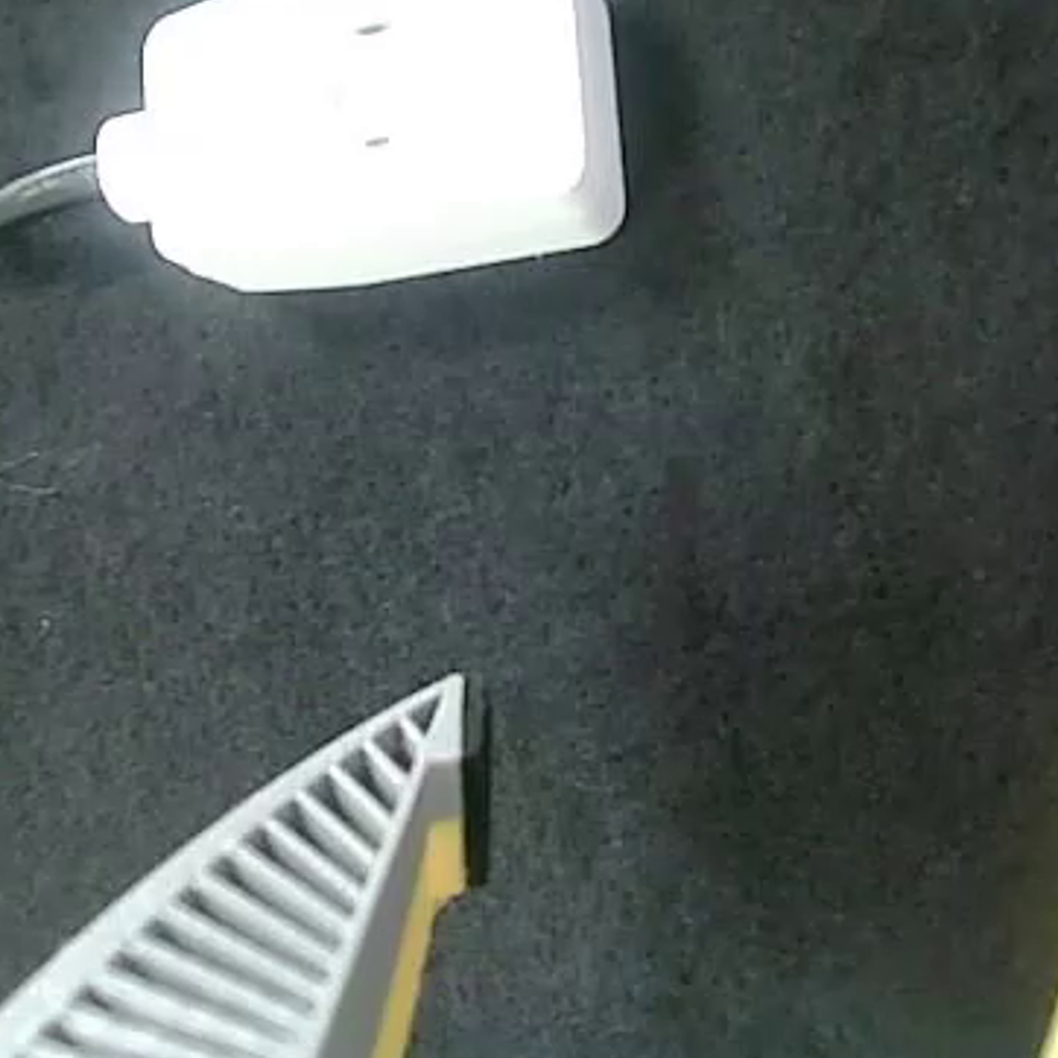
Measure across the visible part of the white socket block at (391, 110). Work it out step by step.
Physical size ≈ 5.1 cm
Edge pixels: (98, 169), (614, 66)
Apparent size = √((614 − 98)² + (169 − 66)²) = 526 px
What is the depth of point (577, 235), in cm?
12.2
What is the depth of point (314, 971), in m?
0.083
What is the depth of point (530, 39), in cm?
11.2
